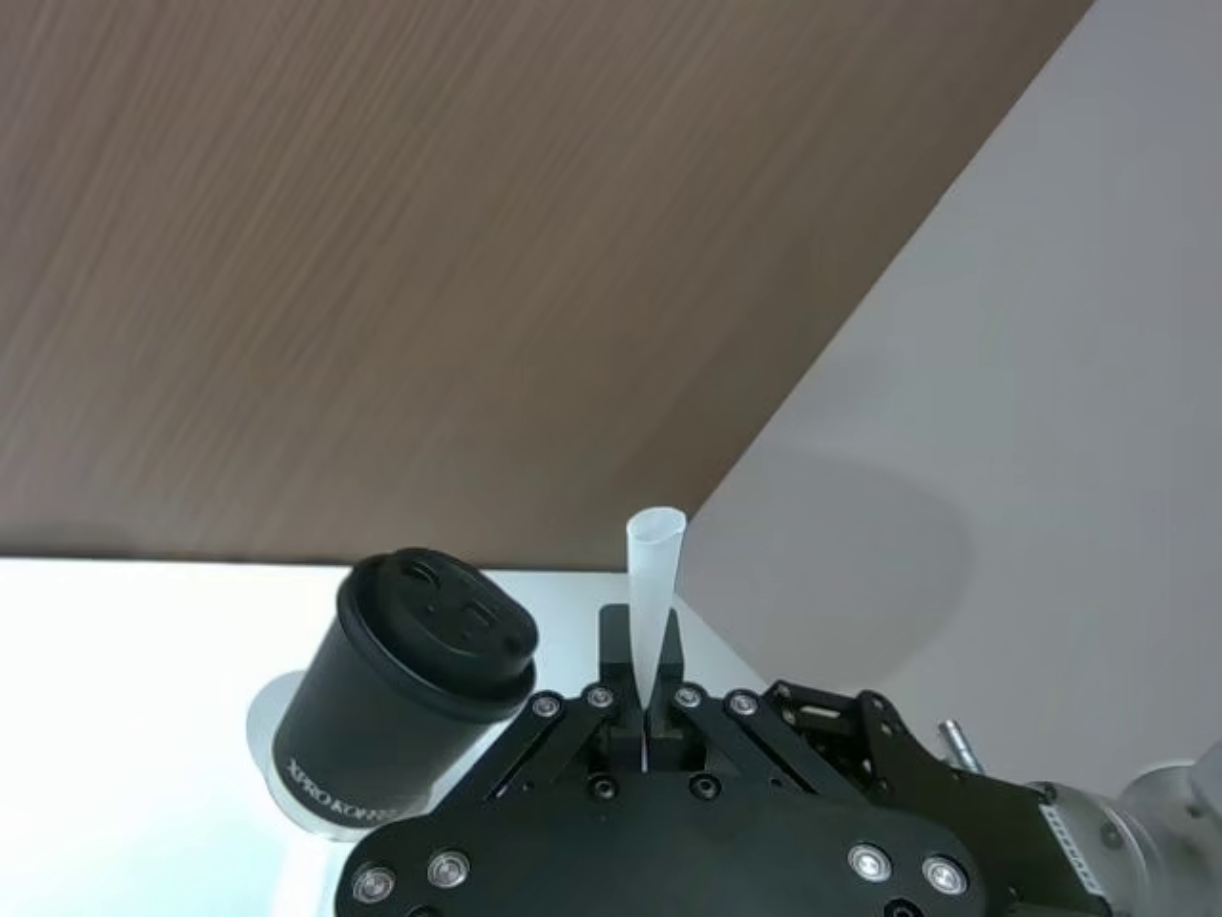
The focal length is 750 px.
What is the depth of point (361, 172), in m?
0.323
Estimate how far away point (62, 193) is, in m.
0.253
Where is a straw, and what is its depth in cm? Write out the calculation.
Pixel: (653, 575)
Edges: (656, 507), (656, 669)
Span in pixels = 669 - 507 = 162 px
Actual span ≈ 3.5 cm
Depth = focal length * actual span / span in pixels = 750 * 3.5 / 162 = 16.2 cm
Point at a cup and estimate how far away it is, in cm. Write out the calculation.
Pixel: (392, 698)
Edges: (341, 828), (471, 568)
Span in pixels = sqrt((471 - 341)^2 + (828 - 568)^2) = 291 px
Actual span ≈ 11.6 cm
Depth = focal length * actual span / span in pixels = 750 * 11.6 / 291 = 29.9 cm
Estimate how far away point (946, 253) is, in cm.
72.0
